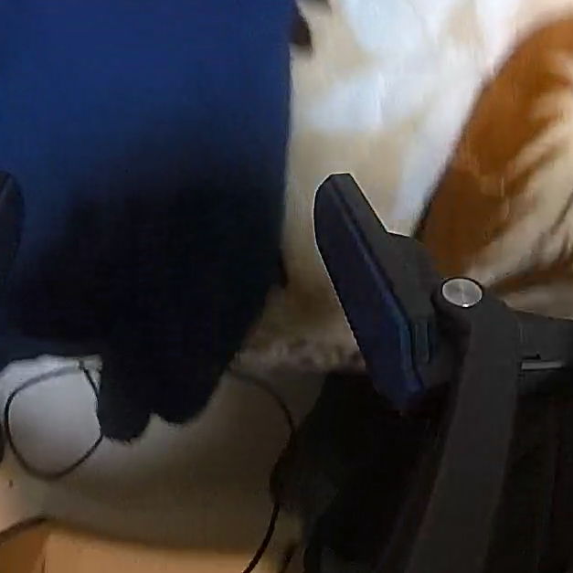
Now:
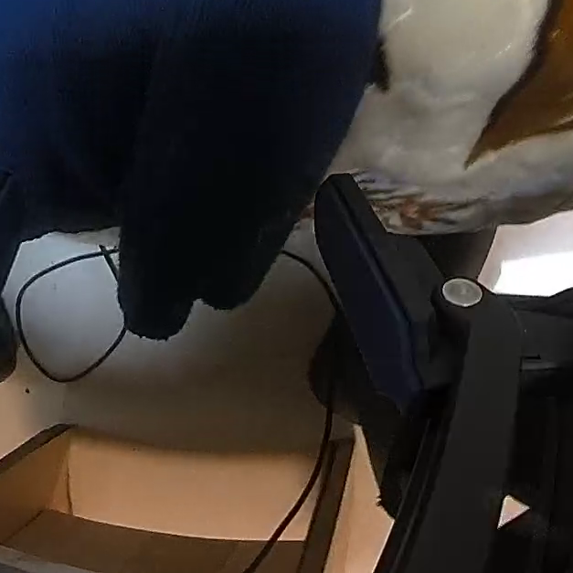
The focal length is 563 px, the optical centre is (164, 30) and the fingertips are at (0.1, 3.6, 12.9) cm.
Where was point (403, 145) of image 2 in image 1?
[308, 326]
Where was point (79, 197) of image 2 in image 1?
[68, 331]
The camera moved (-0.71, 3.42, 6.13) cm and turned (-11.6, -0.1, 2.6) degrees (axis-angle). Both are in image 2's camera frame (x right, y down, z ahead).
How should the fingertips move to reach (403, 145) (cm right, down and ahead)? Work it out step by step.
Same point in image 1: (308, 326)
Lens distortion: significant, but it mostly cancels in the depth
Without the rotation = (308, 326) rotated by (11.6, 0.1, -2.6) degrees = (308, 187)
Shift in x = 308 − 403 = -95 px
Pixels from centre = 308 − 164 = 144 px
Depth = (focal length × move right − pixels from centre × move ahead) ÷ shift = (563 × (-0.71) − 144 × 6.13) ÷ (-95) = (-399.73 − 882.72) ÷ (-95) = -1282.45 ÷ (-95) = 13.5 cm
Right of the camera ≈ 6.2 cm
Down from the camera ≈ 3.0 cm
From the fingertips = (right, down, depth) − fingertips = (6.2, 3.0, 13.5) − (0.1, 3.6, 12.9) = (6.1, -0.6, 0.6) cm
Between the fingers? no
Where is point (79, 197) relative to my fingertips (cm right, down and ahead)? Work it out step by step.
Same point in image 1: (68, 331)
Lens distortion: too large to triangulate
Estimated depth ≈ 15.4 cm
Right of the camera ≈ -2.4 cm
Down from the camera ≈ 4.8 cm
From the fingertips = (right, down, depth) − fingertips = (-2.4, 4.8, 15.4) − (0.1, 3.6, 12.9) = (-2.5, 1.2, 2.5) cm
Between the fingers? no
